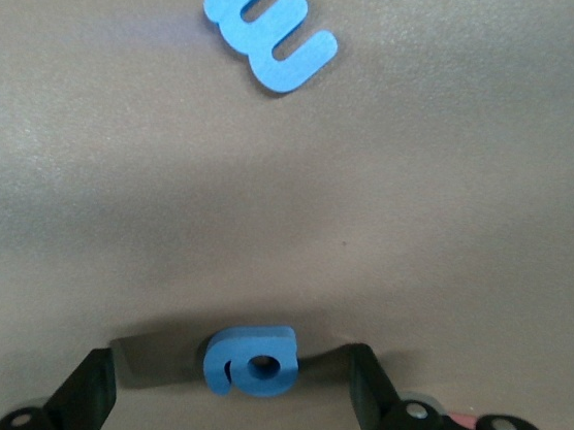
fingertip-to-small blue letter at <255, 39> distance - 11.9 cm
